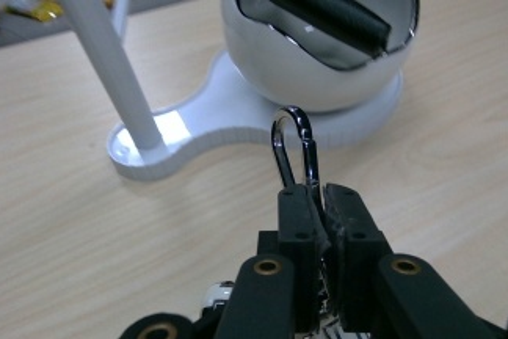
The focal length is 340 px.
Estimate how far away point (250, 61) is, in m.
0.221
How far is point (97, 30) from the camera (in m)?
0.178
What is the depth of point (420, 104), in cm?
29.1
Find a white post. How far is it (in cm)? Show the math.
Location: (97, 33)
Endpoints: (99, 77), (129, 63)
Size in the image = √((129 - 99)² + (77 - 63)²) = 33 px
Real size ≈ 1.9 cm
Distance from the camera = focal length × real size / size in the image = 340 × 1.9 / 33 = 19.6 cm
